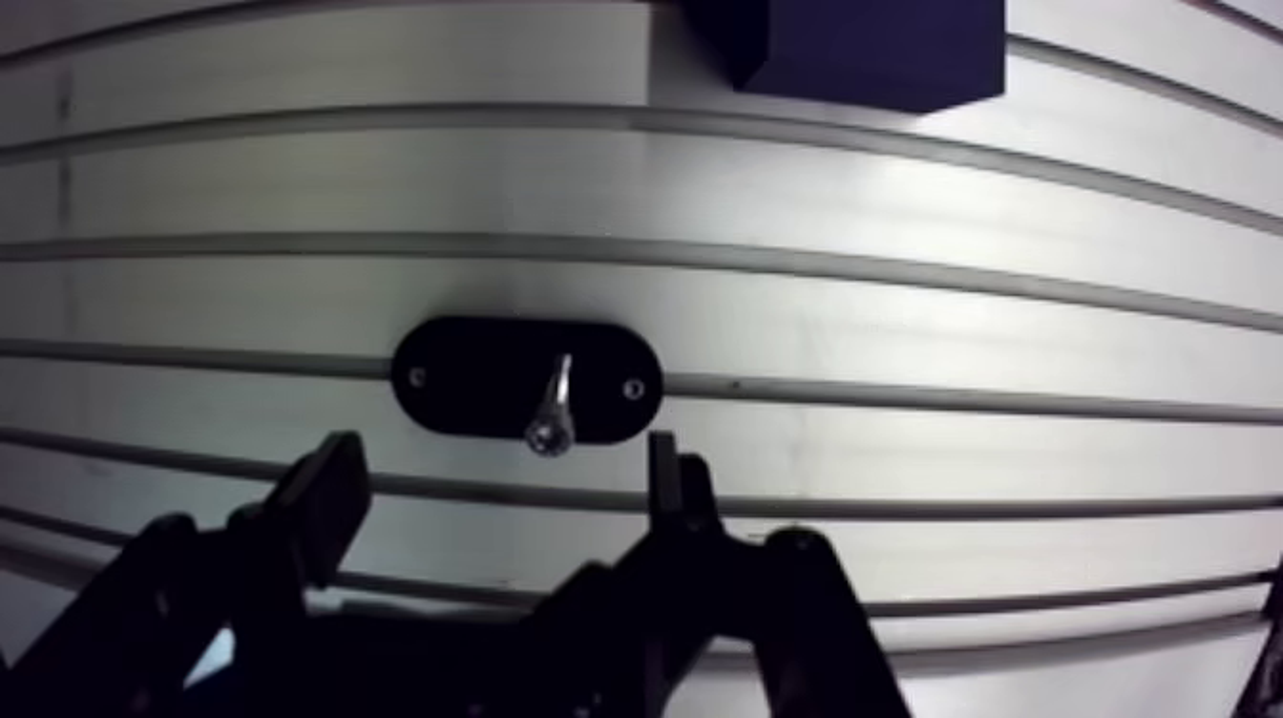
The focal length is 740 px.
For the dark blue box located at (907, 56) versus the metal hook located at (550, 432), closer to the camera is the dark blue box.
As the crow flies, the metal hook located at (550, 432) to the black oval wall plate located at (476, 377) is 5 centimetres.
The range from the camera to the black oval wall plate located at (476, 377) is 27 centimetres.
